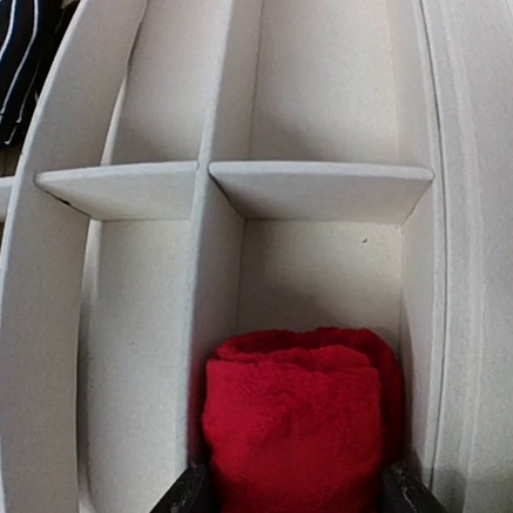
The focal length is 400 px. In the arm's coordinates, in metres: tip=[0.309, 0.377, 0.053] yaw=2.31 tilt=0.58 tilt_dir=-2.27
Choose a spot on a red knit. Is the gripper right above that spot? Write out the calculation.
Red knit: pixel (303, 418)
Where the gripper would land: (296, 482)
Error right in the picture ≈ 0.003 m
Error up in the picture ≈ 0.021 m
Picture right, in the arm's axes = (cos(yaw), sin(yaw)) = (cos(2.31), sin(2.31)) = (-0.674, 0.739)
Picture up, in the arm's axes = (-sin(yaw), cos(yaw)) = (-0.739, -0.674)
Move = error right · picture right + error up · picture up = 0.003 · (-0.674, 0.739) + 0.021 · (-0.739, -0.674) = (-0.018, -0.012) m
Goal = tip + move = (0.309, 0.377) + (-0.018, -0.012) = (0.291, 0.365) m
Length of the move = √((-0.018)² + (-0.012)²) = 0.022 m
Lined up (within 0.02 m)? 0.022 ≥ 0.02, so no
